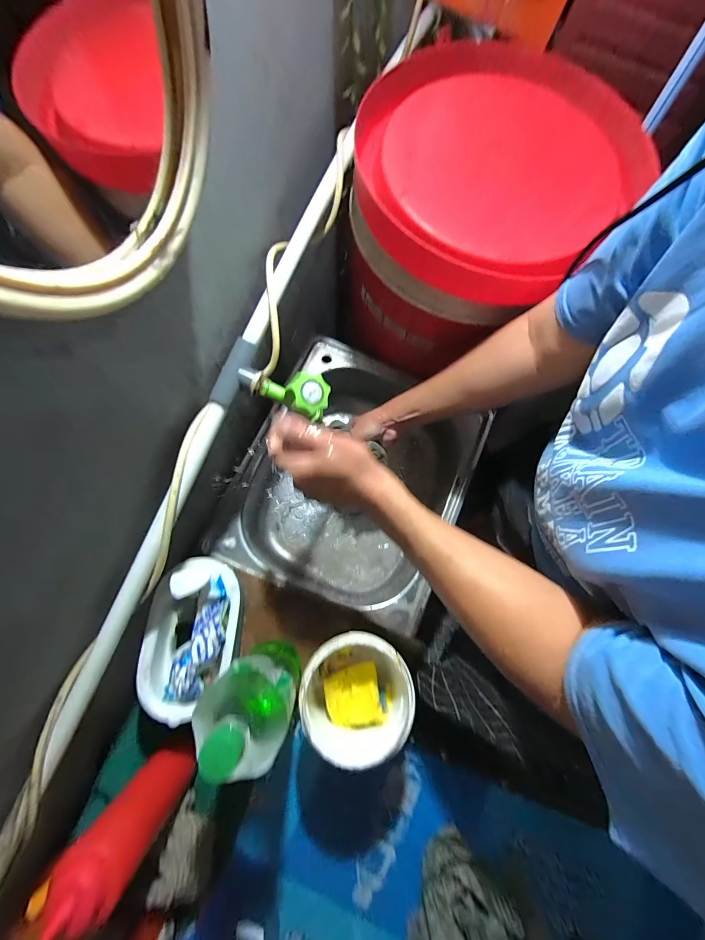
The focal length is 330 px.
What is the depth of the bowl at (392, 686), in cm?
42.6
